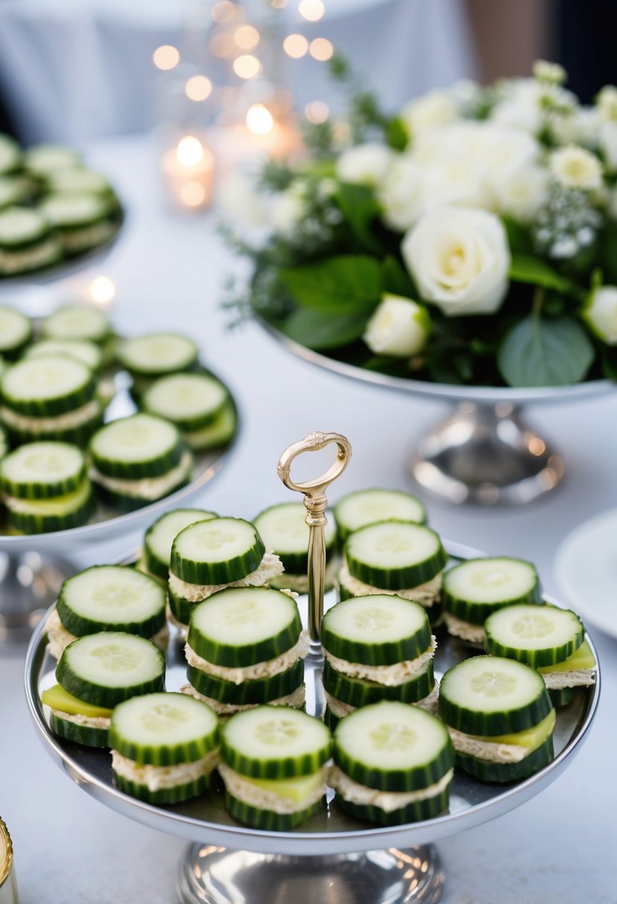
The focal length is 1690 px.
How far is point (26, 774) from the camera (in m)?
0.769
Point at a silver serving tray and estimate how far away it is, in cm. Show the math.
Pixel: (328, 819)
Edge pixels: (48, 751), (554, 778)
Apparent span = √((554 − 48)² + (778 − 751)²) = 507 px
Real span ≈ 18.5 cm
Depth = focal length × real span ÷ apparent span = 1690 × 18.5 ÷ 507 = 61.7 cm
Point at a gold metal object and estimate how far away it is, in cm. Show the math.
Pixel: (315, 515)
Edge pixels: (315, 430), (315, 654)
Apparent span = 654 − 430 = 224 px
Real span ≈ 8.9 cm
Depth = focal length × real span ÷ apparent span = 1690 × 8.9 ÷ 224 = 67.1 cm
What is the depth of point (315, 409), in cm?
107.6
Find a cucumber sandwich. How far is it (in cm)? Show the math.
Pixel: (376, 654)
Edge pixels: (324, 714), (423, 608)
Apparent span = √((423 − 324)² + (714 − 608)²) = 145 px
Real span ≈ 5.5 cm
Depth = focal length × real span ÷ apparent span = 1690 × 5.5 ÷ 145 = 64.1 cm
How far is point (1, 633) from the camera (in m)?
0.855
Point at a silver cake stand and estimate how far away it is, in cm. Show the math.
Pixel: (473, 434)
Edge pixels: (261, 323), (563, 469)
Apparent span = √((563 − 261)² + (469 − 323)²) = 335 px
Real span ≈ 19.4 cm
Depth = focal length × real span ÷ apparent span = 1690 × 19.4 ÷ 335 = 97.9 cm
